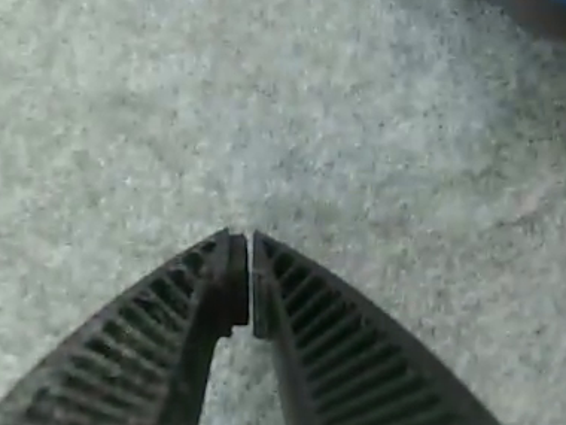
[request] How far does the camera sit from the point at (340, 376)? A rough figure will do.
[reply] 97 millimeters
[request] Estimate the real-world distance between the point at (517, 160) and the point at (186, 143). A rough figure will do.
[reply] 70 millimeters
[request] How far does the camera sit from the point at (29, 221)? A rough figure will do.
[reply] 134 millimeters
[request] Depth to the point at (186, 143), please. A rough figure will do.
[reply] 136 millimeters
